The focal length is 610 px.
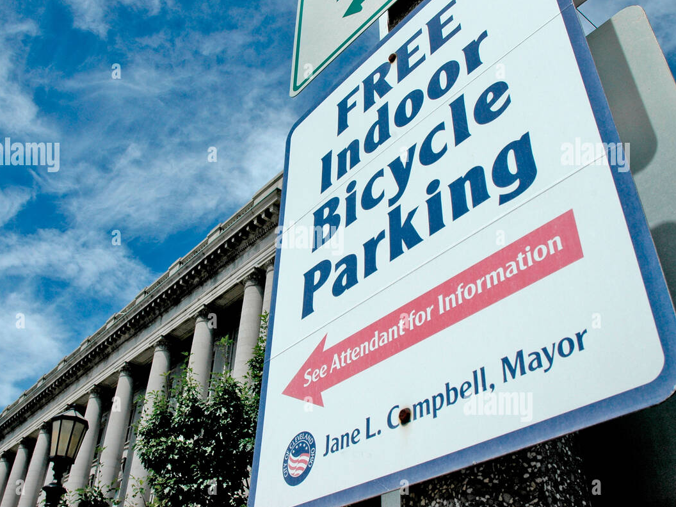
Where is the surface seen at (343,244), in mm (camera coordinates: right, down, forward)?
(26, -46, 3059)

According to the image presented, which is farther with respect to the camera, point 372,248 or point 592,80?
point 372,248

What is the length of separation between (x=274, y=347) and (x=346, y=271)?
1.92 feet

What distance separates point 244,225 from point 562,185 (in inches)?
1135

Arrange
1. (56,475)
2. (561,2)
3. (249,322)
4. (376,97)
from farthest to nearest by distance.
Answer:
(249,322) → (56,475) → (376,97) → (561,2)

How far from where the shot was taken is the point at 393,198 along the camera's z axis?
2.91m

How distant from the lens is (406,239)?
272 centimetres

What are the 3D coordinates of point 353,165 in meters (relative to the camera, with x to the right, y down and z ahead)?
(0.08, -0.48, 3.36)

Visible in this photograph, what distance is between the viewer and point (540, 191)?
7.43 feet

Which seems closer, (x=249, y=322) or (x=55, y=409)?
(x=249, y=322)

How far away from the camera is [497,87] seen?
2.73 metres

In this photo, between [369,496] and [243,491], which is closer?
[369,496]

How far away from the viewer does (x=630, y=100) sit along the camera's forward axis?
8.11 feet

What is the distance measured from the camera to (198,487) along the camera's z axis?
15.0m

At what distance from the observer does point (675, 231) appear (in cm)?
214

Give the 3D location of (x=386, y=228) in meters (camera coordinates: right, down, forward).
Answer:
(0.23, -0.12, 2.85)

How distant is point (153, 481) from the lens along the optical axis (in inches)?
597

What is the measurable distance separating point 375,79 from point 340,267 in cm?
126

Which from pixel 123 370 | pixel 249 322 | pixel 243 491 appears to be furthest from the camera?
pixel 123 370

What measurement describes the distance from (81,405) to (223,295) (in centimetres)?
1786

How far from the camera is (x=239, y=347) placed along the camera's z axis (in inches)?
1065

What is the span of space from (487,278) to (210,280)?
3146 cm

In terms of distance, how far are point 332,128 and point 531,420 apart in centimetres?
237
